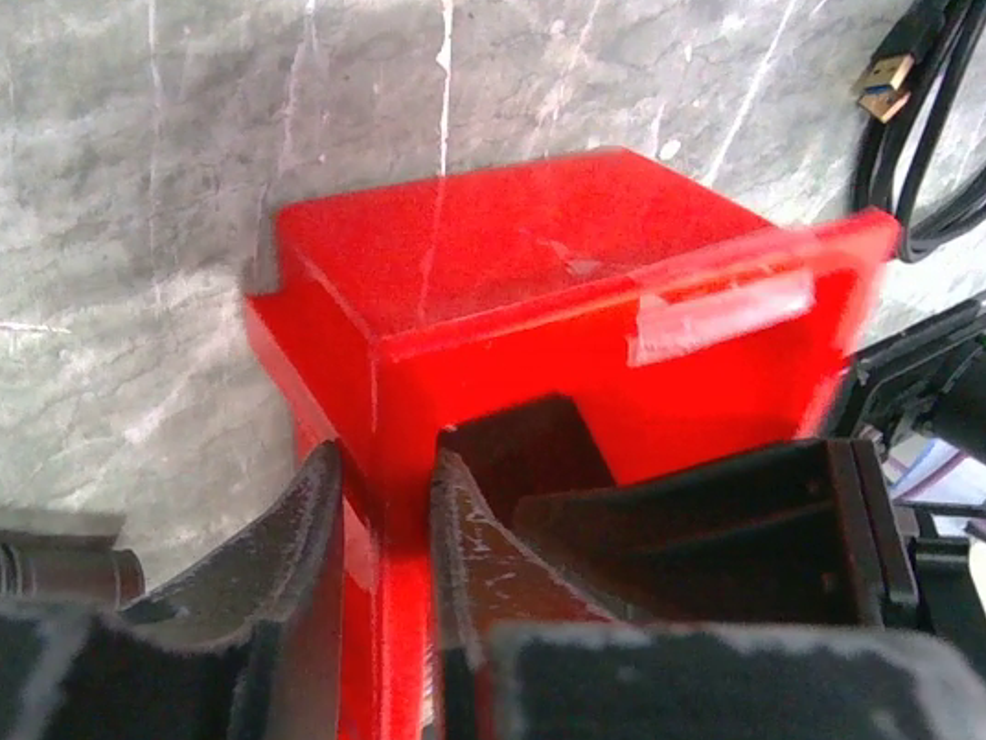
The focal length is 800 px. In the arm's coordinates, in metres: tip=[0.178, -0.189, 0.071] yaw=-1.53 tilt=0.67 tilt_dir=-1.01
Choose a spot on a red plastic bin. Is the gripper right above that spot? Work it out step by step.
Red plastic bin: at (492, 288)
Where the gripper would land: (286, 353)
Offset right in the picture ≈ 0.024 m
Offset up in the picture ≈ 0.029 m
Picture right, in the arm's axes = (cos(yaw), sin(yaw)) = (cos(-1.53), sin(-1.53)) = (0.041, -0.999)
Picture up, in the arm's axes = (-sin(yaw), cos(yaw)) = (0.999, 0.041)
Move = offset right × picture right + offset up × picture up = 0.024 × (0.041, -0.999) + 0.029 × (0.999, 0.041) = (0.030, -0.023) m
Target = tip + move = (0.178, -0.189) + (0.030, -0.023) = (0.208, -0.212) m
Length of the move = √(0.030² + (-0.023)²) = 0.038 m
Lined up (within 0.02 m)? 0.038 ≥ 0.02, so no
